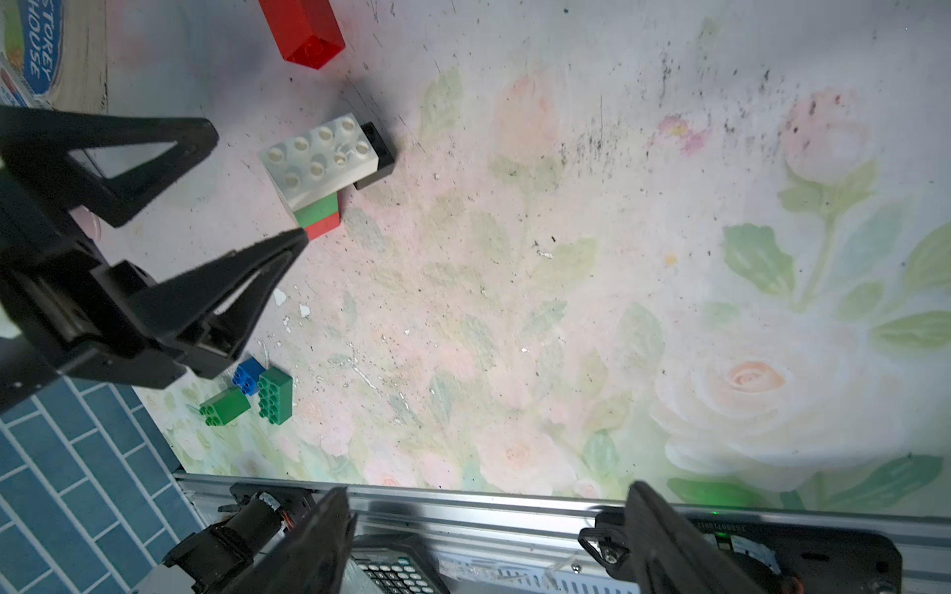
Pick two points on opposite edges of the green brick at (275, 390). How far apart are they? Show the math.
Physical size ~ 6.8 cm
Edges: (275, 368), (275, 423)
Apparent size = 423 - 368 = 55 px
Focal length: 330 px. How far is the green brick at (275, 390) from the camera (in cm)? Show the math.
Distance = focal length * physical size / apparent size = 330 * 6.8 / 55 = 40.8 cm
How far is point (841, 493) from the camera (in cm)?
23.2
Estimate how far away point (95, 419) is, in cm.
59.6
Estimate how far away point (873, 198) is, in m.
0.18
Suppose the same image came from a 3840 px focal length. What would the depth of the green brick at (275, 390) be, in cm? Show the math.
Distance = focal length * physical size / apparent size = 3840 * 6.8 / 55 = 474.8 cm
